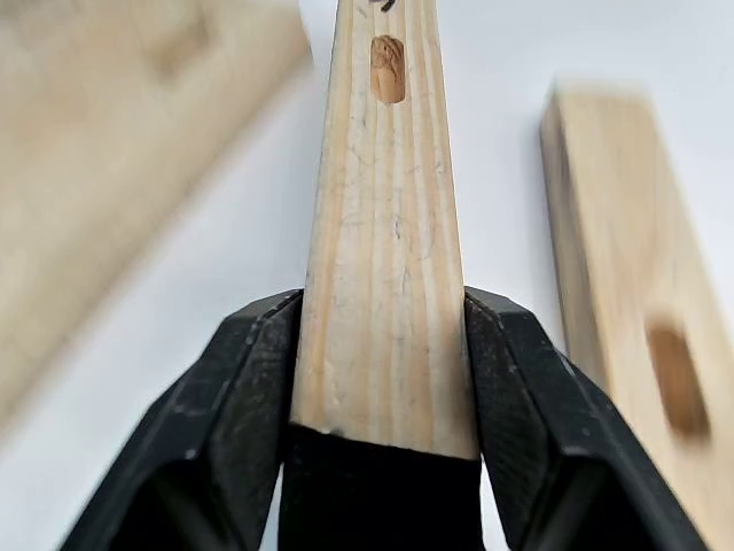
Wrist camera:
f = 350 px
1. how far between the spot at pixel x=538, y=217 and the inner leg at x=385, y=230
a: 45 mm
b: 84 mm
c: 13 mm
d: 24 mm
b
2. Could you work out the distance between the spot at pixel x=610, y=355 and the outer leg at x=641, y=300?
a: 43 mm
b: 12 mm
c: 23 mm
c
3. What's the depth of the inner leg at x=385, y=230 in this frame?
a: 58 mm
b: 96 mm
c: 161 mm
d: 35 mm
b
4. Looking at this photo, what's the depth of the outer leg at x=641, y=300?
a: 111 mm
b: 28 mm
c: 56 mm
a
